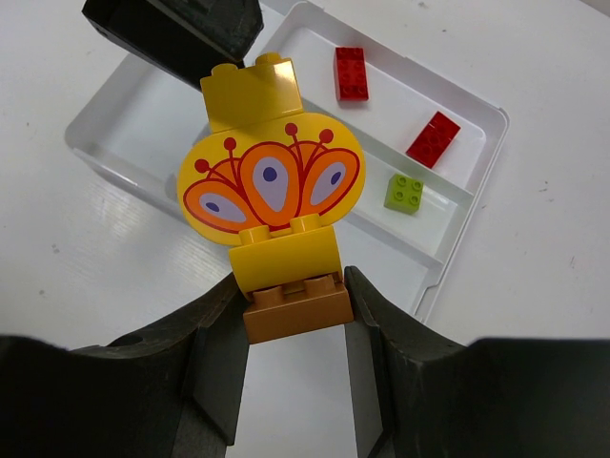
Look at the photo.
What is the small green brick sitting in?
A white tray
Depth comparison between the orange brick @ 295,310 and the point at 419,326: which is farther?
The orange brick @ 295,310
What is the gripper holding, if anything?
The gripper is holding a stack of toy bricks by the brown brick at its bottom end.
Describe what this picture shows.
A black gripper holds a stack of yellow and brown toy bricks, one with a colourful petal-like design, above a white tray containing two red bricks and a green one on a pale surface.
